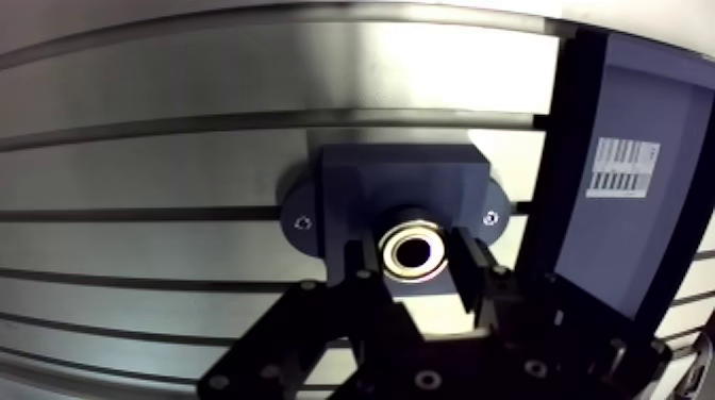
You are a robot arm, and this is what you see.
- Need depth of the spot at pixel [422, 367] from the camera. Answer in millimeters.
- 84 millimetres.
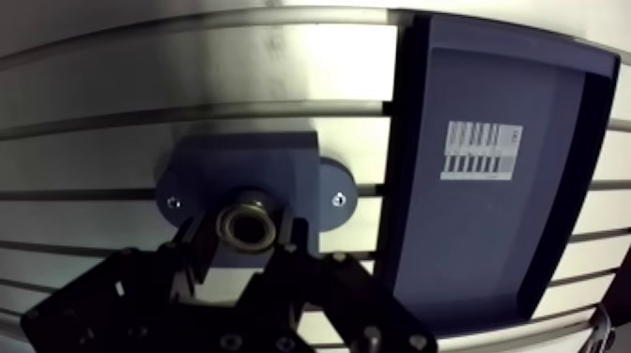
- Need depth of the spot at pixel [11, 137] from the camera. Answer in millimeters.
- 190 millimetres.
